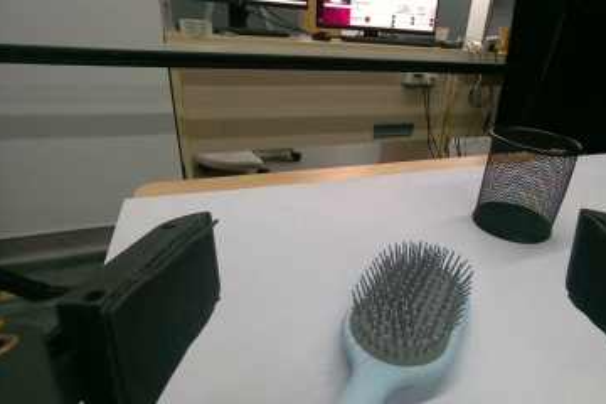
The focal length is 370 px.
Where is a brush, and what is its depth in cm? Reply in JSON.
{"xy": [408, 320], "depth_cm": 22.4}
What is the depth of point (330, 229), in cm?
36.5
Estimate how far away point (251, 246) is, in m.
0.329
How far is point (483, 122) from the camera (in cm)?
181.9
